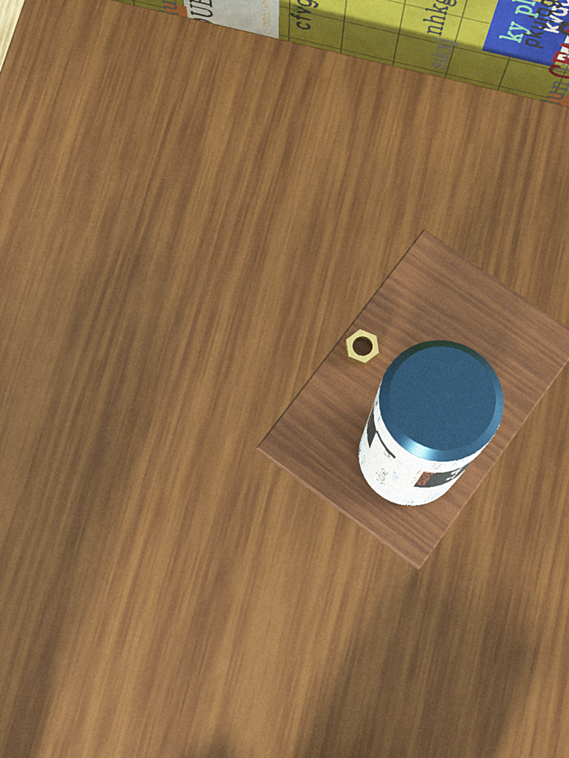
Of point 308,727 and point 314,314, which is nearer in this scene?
point 308,727

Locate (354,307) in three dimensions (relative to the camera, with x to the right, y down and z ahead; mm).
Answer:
(53, -54, 946)

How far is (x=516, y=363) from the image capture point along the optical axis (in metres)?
0.67

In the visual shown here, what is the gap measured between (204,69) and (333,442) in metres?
0.44

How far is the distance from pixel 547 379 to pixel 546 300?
0.29 m

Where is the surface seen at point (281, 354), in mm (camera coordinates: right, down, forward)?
(-2, -18, 936)

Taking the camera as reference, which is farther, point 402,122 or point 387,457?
point 402,122

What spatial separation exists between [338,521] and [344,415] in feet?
0.84

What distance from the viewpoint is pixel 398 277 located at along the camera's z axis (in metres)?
0.68

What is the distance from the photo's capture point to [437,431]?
0.53 m

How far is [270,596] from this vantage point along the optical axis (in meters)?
0.89

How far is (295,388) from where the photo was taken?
3.051ft

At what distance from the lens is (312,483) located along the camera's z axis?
0.66 m

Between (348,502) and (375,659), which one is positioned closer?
(348,502)

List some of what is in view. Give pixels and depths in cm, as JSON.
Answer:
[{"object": "can", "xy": [429, 421], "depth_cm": 52.6}]

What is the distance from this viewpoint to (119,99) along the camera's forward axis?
98.5 centimetres

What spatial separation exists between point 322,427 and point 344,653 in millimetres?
279

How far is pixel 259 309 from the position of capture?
0.94m
